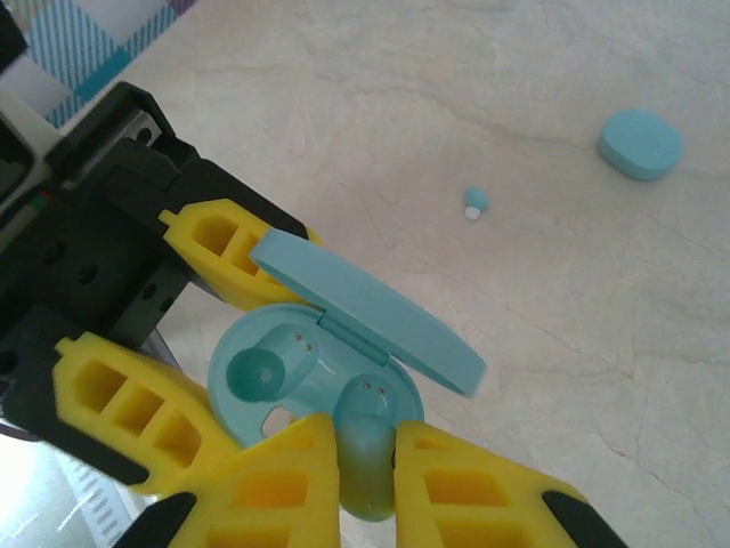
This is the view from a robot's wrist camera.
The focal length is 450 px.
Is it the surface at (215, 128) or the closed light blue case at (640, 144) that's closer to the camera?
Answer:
The closer one is the closed light blue case at (640, 144).
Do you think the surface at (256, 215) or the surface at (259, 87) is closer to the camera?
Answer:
Looks like the surface at (256, 215).
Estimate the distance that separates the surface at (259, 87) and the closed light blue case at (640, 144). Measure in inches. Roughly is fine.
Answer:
Just about 15 inches.
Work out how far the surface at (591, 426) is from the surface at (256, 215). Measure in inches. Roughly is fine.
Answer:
roughly 12 inches
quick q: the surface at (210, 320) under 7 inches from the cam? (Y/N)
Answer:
N
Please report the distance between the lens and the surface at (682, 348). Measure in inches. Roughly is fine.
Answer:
It's roughly 12 inches from the lens.
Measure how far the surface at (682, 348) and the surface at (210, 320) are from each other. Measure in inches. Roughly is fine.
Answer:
roughly 15 inches
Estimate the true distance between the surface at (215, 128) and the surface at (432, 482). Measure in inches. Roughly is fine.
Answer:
They're about 19 inches apart.
